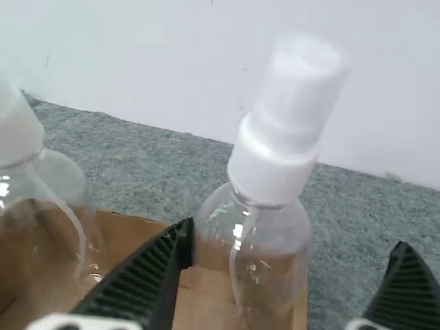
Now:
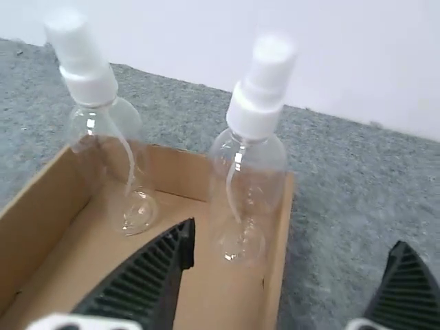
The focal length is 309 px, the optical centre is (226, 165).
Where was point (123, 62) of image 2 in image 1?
[100, 109]
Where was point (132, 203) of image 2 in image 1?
[84, 290]
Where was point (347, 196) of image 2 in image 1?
[373, 273]
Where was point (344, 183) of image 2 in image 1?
[366, 254]
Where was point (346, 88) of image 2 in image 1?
[355, 135]
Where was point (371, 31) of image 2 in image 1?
[383, 69]
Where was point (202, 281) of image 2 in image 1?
out of view
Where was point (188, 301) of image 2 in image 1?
out of view
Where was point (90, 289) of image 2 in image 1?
out of view
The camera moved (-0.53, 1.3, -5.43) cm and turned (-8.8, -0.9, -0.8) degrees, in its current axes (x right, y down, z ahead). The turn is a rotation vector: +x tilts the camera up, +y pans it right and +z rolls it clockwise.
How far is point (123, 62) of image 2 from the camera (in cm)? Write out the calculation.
Match in image 1: (100, 109)
Lens distortion: small
With the camera's turn undone = (100, 109) rotated by (8.8, 0.9, 0.8) degrees = (102, 57)
Shift in x = 102 - 123 = -21 px
Pixels from centre = 102 - 226 = -124 px
Depth = (focal length * move right - pixels from centre * move ahead) / shift = (309 * (-0.53) - (-124) * (-5.43)) / (-21) = (-163.77 - 673.32) / (-21) = -837.09 / (-21) = 39.9 cm
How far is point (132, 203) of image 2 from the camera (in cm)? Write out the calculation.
Match in image 1: (84, 290)
Lens distortion: small
With the camera's turn undone = (84, 290) rotated by (8.8, 0.9, 0.8) degrees = (95, 235)
Shift in x = 95 - 132 = -37 px
Pixels from centre = 95 - 226 = -131 px
Depth = (focal length * move right - pixels from centre * move ahead) / shift = (309 * (-0.53) - (-131) * (-5.43)) / (-37) = (-163.77 - 711.33) / (-37) = -875.1 / (-37) = 23.7 cm
